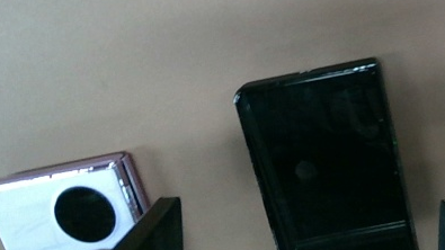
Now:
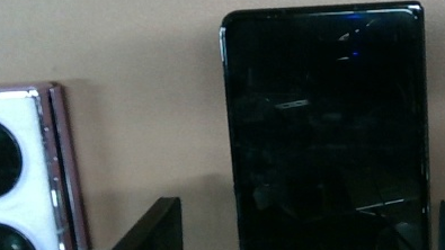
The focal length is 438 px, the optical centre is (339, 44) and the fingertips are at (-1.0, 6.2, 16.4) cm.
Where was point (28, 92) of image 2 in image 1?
[109, 165]
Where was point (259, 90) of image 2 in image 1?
[270, 140]
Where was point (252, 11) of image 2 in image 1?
[256, 84]
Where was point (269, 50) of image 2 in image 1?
[273, 110]
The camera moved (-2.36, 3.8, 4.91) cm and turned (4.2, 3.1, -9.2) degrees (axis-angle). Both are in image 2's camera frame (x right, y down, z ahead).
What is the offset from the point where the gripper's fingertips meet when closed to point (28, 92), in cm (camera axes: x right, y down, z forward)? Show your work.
Match in image 1: (109, 165)
Lens distortion: small
Without the rotation = (109, 165) rotated by (-4.2, -3.1, 9.2) degrees = (53, 162)
Shift in y = 162 − 92 = 70 px
Pixels from centre = 162 − 44 = 118 px
Depth = (focal length × move down − pixels from centre × move ahead) ÷ shift = (438 × 3.8 − 118 × 4.91) ÷ 70 = (1664.4 − 579.38) ÷ 70 = 1085.02 ÷ 70 = 15.5 cm
Right of the camera ≈ -11.2 cm
Down from the camera ≈ 1.7 cm
Offset = (right, down, depth) − fingertips = (-11.2, 1.7, 15.5) − (-1.0, 6.2, 16.4) = (-10.2, -4.5, -0.9) cm
Between the fingers? no
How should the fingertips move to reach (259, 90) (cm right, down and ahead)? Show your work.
Match in image 1: (270, 140)
Lens distortion: small
Without the rotation = (270, 140) rotated by (-4.2, -3.1, 9.2) degrees = (226, 161)
Shift in y = 161 − 90 = 71 px
Pixels from centre = 161 − 44 = 117 px
Depth = (focal length × move down − pixels from centre × move ahead) ÷ shift = (438 × 3.8 − 117 × 4.91) ÷ 71 = (1664.4 − 574.47) ÷ 71 = 1089.93 ÷ 71 = 15.4 cm
Right of the camera = (x − centre x) × depth ÷ focal length = (259 − 339) × 15.4 ÷ 438 = -2.8 cm
Down from the camera = (y − centre y) × depth ÷ focal length = (90 − 44) × 15.4 ÷ 438 = 1.6 cm
Offset = (right, down, depth) − fingertips = (-2.8, 1.6, 15.4) − (-1.0, 6.2, 16.4) = (-1.8, -4.6, -1.0) cm
Between the fingers? no
